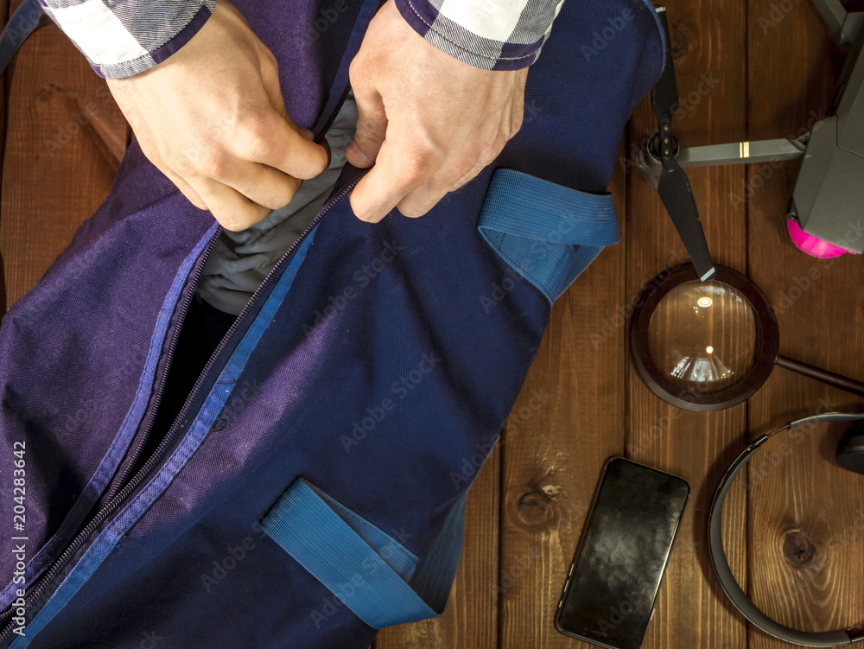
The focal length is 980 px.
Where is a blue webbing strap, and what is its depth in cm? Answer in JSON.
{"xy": [366, 557], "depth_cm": 64.4}
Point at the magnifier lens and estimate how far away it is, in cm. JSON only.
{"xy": [703, 336], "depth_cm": 77.4}
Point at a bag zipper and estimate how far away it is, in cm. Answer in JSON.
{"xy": [174, 341], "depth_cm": 60.0}
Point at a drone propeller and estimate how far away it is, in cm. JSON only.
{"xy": [671, 168], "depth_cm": 71.0}
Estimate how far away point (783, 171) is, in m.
0.794
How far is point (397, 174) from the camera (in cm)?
52.2
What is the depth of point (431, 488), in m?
0.665
